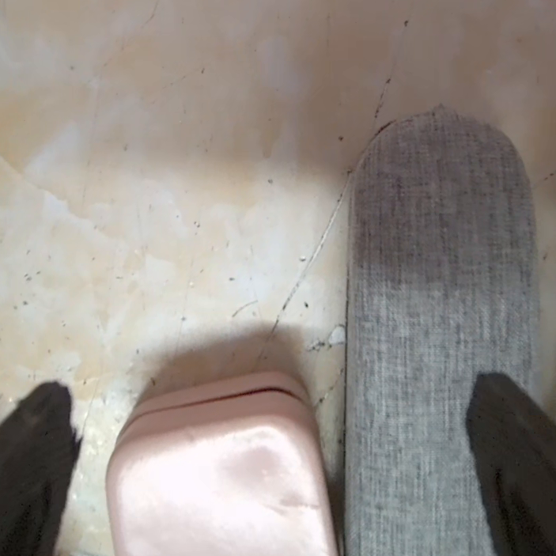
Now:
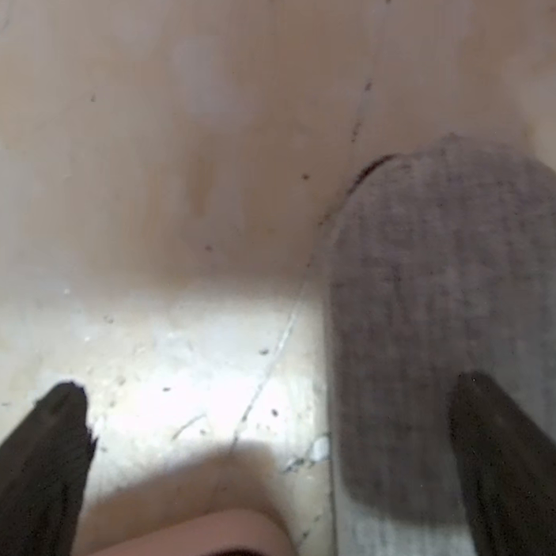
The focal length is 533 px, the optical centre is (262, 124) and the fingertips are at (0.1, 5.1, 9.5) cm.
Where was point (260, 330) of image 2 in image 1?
[301, 243]
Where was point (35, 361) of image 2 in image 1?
[142, 249]
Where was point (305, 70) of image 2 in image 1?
[346, 65]
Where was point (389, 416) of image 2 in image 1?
[387, 310]
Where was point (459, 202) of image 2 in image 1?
[441, 143]
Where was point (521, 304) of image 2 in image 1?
[477, 210]
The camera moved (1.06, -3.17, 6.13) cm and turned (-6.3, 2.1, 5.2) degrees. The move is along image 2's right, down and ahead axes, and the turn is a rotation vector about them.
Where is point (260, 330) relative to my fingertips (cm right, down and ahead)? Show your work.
In image 1: (301, 243)
Lens distortion: small
Corrected for the turn = (301, 243) rotated by (6.3, -2.1, -5.2) degrees = (289, 180)
Disparity in y = 180 - 330 = -150 px
Pixels from centre = 180 - 124 = 56 px
Depth = (focal length * move down - pixels from centre * move ahead) / disparity = (533 * (-3.17) - 56 * 6.13) / (-150) = (-1689.61 - 343.28) / (-150) = -2032.89 / (-150) = 13.6 cm
Right of the camera ~ 0.0 cm
Down from the camera ~ 4.9 cm
From the fingertips = (right, down, depth) - fingertips = (0.0, 4.9, 13.6) - (0.1, 5.1, 9.5) = (-0.1, -0.2, 4.1) cm
If I closed now, would that point be between the fingertips? no
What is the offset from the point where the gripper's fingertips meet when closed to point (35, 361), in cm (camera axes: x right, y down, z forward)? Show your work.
In image 1: (142, 249)
Lens distortion: small
Corrected for the turn = (142, 249) rotated by (6.3, -2.1, -5.2) degrees = (133, 200)
Disparity in y = 200 - 361 = -161 px
Pixels from centre = 200 - 124 = 76 px
Depth = (focal length * move down - pixels from centre * move ahead) / disparity = (533 * (-3.17) - 76 * 6.13) / (-161) = (-1689.61 - 465.88) / (-161) = -2155.49 / (-161) = 13.4 cm
Right of the camera ~ -5.7 cm
Down from the camera ~ 5.6 cm
From the fingertips = (right, down, depth) - fingertips = (-5.7, 5.6, 13.4) - (0.1, 5.1, 9.5) = (-5.8, 0.5, 3.9) cm
If I closed now, would that point be between the fingertips? no
